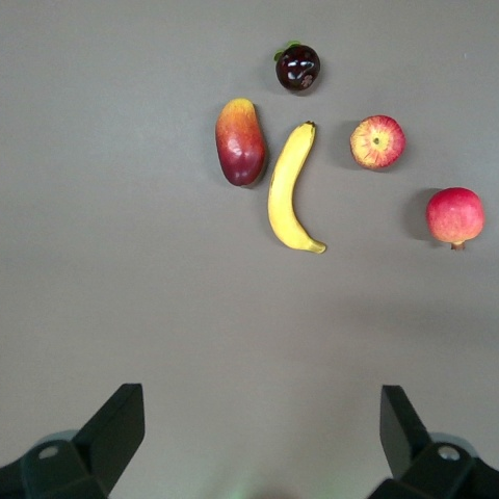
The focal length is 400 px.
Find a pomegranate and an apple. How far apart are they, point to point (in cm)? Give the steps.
Pomegranate: at (454, 216), depth ≈ 53.2 cm
Apple: at (377, 143), depth ≈ 53.1 cm
Difference across the image ≈ 14.0 cm
Depth difference = 53.2 - 53.1 = 0.1 cm
Straight-line distance = sqrt(difference across the image^2 + depth difference^2) = sqrt(14.0^2 + 0.1^2) = 14.0 cm
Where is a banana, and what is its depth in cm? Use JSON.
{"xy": [286, 192], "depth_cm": 57.9}
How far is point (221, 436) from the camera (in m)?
0.695
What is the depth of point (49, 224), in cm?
65.7
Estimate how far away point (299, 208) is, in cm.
61.8
